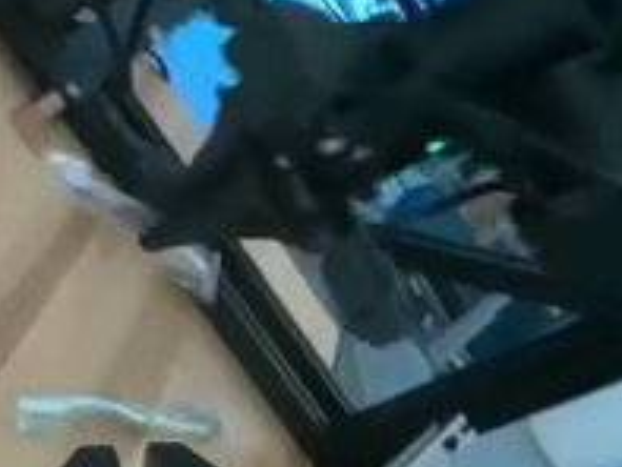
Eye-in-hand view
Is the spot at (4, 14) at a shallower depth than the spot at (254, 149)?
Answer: no
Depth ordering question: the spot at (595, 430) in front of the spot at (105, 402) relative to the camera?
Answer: no
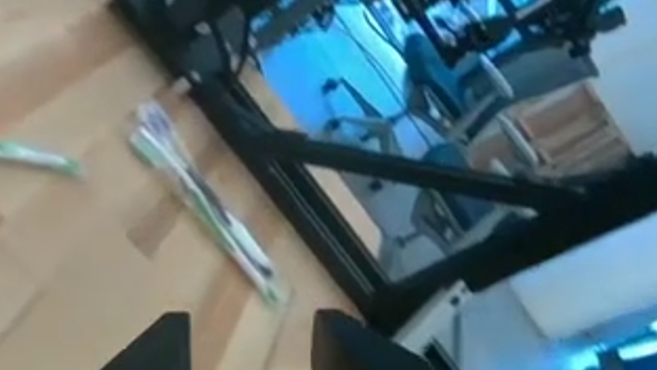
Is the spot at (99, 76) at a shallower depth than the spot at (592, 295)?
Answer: yes
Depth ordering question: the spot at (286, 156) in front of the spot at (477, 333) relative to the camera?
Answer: yes
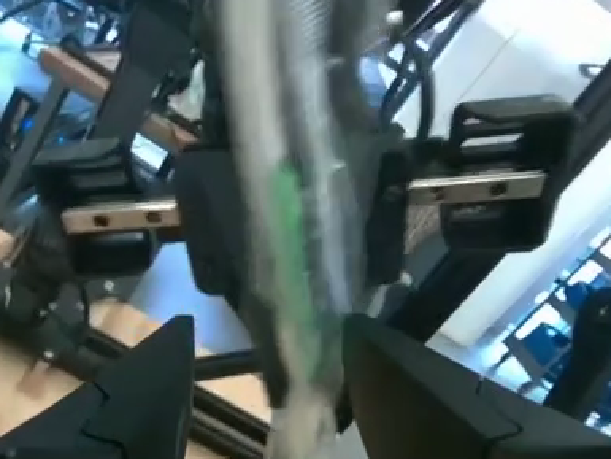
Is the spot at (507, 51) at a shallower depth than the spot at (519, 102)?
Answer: no
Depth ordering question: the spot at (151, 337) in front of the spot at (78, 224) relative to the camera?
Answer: yes
